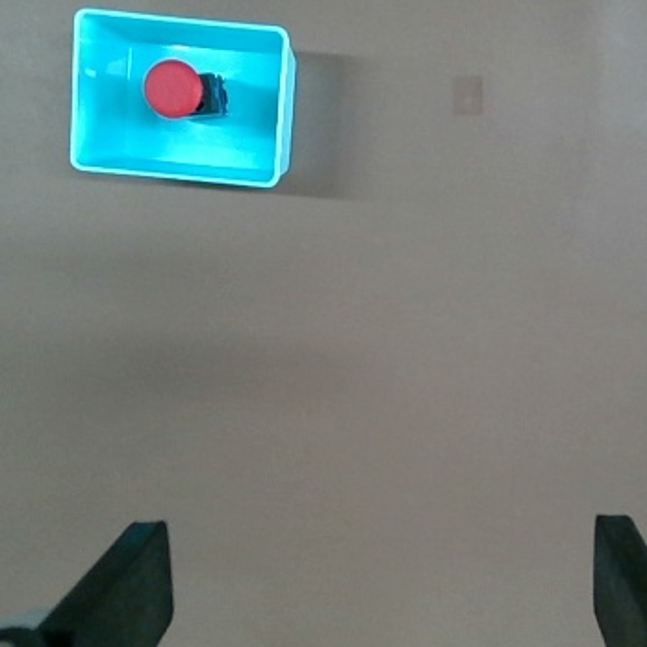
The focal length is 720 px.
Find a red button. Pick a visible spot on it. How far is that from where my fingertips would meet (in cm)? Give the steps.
Where the fingertips would meet: at (387, 535), depth ≈ 16.4 cm
Red button: at (173, 88), depth ≈ 47.4 cm
Forward = object depth − fingertip depth = 47.4 − 16.4 = 31.0 cm
Right of the fingertips ≈ -16.1 cm
Down from the fingertips ≈ -17.9 cm
Total distance = √(forward² + right² + down²) = √(31.0² + (-16.1)² + (-17.9)²) = 39.3 cm
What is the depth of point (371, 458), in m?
0.601
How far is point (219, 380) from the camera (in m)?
0.590
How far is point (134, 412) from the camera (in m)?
0.593
